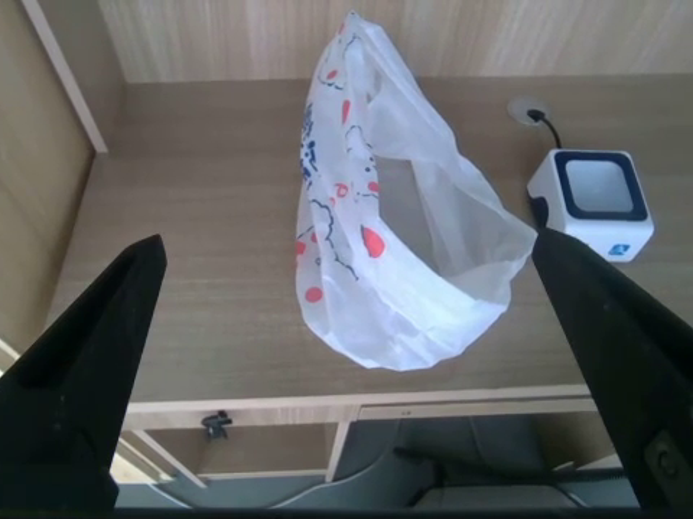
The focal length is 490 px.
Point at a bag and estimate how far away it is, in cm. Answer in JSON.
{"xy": [368, 289], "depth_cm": 42.0}
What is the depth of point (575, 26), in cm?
63.1
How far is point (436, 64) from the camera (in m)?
0.672
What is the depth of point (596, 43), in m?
0.656
